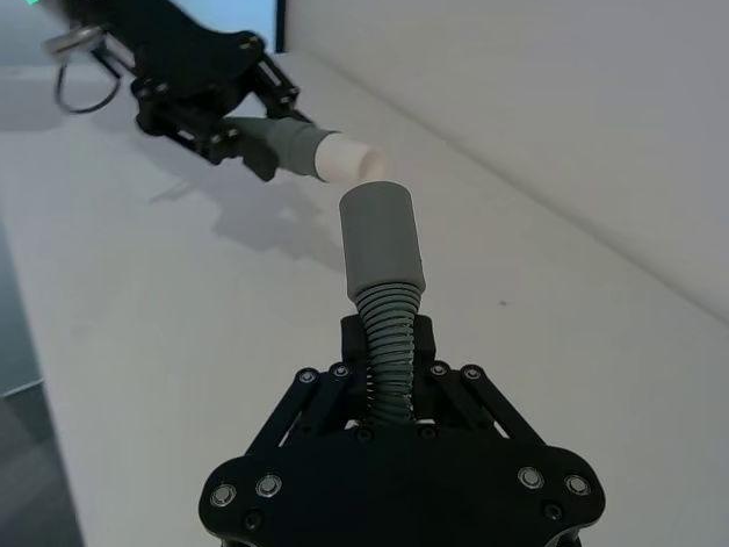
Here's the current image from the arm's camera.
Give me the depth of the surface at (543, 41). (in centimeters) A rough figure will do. 39
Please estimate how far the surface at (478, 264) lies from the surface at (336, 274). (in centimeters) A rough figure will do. 13
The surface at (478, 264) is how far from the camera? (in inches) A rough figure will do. 16
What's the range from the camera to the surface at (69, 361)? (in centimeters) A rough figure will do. 30
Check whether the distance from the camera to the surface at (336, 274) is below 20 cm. no
